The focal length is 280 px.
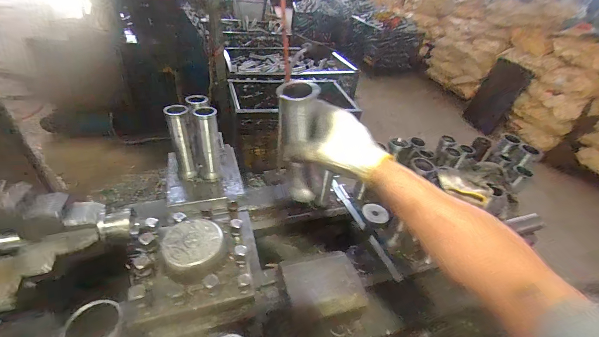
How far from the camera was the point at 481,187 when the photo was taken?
0.636 metres

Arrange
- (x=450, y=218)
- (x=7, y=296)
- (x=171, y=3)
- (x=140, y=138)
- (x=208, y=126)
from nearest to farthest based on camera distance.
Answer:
(x=450, y=218) → (x=7, y=296) → (x=208, y=126) → (x=171, y=3) → (x=140, y=138)

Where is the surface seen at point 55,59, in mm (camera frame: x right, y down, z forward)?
(-1771, -788, 1997)

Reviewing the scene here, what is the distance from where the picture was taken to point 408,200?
0.331 meters

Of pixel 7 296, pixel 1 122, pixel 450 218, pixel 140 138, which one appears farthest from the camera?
pixel 140 138

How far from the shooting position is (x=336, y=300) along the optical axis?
0.478 meters

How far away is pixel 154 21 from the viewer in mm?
2082

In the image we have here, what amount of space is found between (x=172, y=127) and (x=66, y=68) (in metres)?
2.172

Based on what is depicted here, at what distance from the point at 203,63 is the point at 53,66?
1.064 metres

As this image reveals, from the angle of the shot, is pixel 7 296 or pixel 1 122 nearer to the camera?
pixel 7 296

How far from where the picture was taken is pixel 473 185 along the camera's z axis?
0.641 meters

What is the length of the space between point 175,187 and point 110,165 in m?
1.989

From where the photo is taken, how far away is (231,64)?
2.106 m

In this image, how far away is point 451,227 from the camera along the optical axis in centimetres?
31.2

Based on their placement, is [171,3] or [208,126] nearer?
[208,126]

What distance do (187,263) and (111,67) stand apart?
7.901 ft

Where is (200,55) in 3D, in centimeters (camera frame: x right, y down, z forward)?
(-76.8, -88.3, 214.1)

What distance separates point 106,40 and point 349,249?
240.9 cm

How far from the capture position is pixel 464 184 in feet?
2.096

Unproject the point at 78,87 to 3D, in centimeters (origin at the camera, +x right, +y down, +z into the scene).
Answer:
(-170.7, -62.5, 212.5)

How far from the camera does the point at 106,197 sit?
1278mm

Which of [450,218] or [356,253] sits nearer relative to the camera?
[450,218]

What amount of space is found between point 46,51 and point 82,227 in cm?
229.7
